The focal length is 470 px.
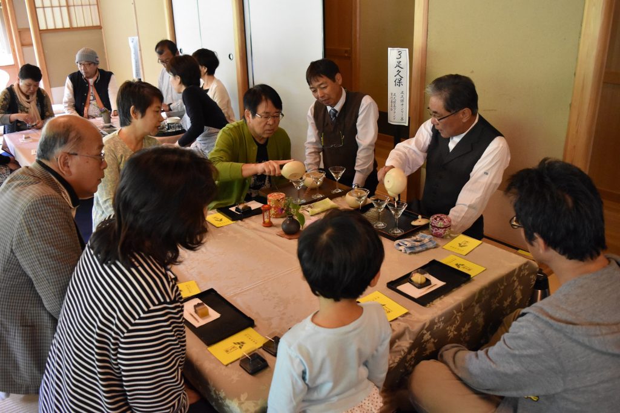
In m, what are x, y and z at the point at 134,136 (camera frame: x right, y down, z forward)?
(-0.89, -0.36, 2.36)

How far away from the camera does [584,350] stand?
1.10m

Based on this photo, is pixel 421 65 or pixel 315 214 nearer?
pixel 315 214

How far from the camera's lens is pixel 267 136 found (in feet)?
8.33

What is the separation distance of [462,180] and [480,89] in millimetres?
713

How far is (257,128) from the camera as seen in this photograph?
97.2 inches

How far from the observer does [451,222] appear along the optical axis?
2.02 meters

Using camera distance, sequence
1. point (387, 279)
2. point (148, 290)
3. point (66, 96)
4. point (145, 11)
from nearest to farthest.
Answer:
1. point (148, 290)
2. point (387, 279)
3. point (66, 96)
4. point (145, 11)

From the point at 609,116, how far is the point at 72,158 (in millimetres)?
3578

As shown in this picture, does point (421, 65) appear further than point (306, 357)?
Yes

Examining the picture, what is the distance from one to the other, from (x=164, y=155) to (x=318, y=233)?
408 mm

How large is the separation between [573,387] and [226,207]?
1.66 meters

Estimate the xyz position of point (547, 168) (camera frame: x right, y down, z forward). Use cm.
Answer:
(66, -11, 128)

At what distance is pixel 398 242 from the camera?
75.3 inches

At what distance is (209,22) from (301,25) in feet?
5.63

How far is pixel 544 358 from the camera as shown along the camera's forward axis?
3.75 ft

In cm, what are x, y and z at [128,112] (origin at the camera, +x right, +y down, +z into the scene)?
(-92, -48, 235)

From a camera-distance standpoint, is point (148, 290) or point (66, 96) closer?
point (148, 290)

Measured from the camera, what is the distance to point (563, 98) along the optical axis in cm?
238

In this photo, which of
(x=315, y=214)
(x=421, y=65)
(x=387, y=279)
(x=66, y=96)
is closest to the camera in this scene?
(x=387, y=279)

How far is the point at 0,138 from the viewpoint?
6230 millimetres

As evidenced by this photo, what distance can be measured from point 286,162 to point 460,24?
4.58 feet

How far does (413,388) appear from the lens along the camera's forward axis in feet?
4.71
